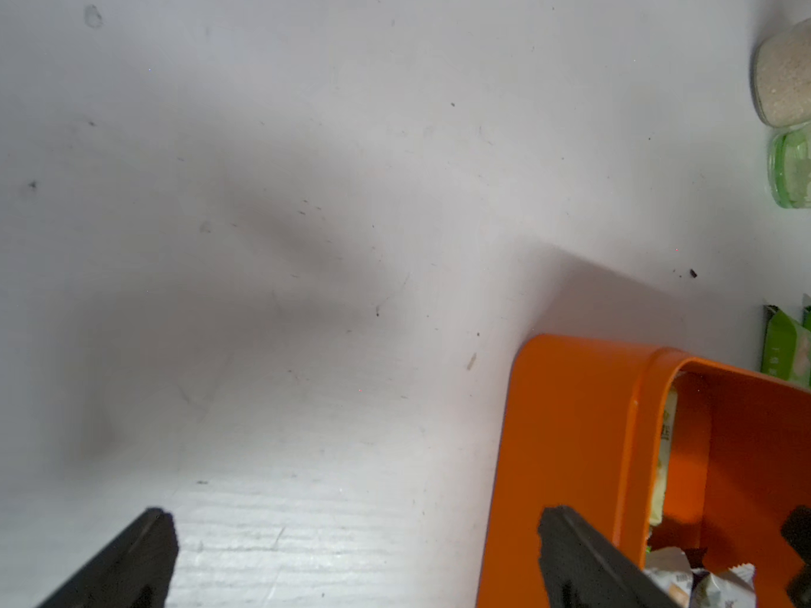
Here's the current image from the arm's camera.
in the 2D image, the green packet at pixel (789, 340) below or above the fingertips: above
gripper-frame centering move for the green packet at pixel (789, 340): right by 31 cm, down by 7 cm
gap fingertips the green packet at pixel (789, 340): 37 cm
